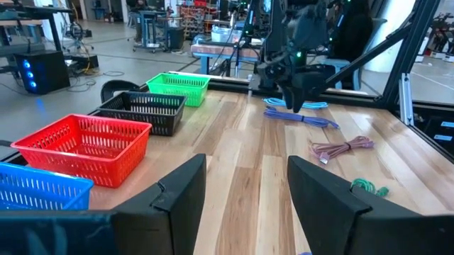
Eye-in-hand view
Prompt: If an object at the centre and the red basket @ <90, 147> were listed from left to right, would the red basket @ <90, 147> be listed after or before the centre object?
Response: Before

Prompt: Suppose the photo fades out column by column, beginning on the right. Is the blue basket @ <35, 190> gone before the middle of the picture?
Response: No

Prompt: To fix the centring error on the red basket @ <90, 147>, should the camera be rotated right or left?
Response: Left

